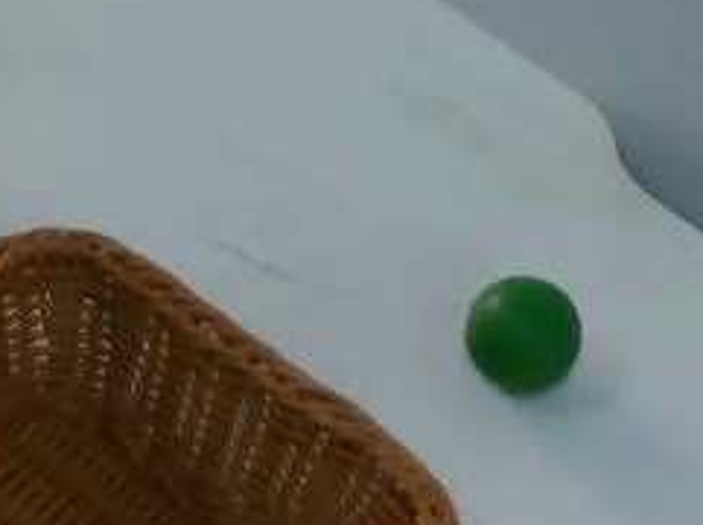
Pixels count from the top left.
With an aperture of 110 millimetres, is the gripper wide enough for the ball?
A. Yes B. No
A
camera fixed. does the ball move left or right to get centred horizontally?
A. right B. left
B
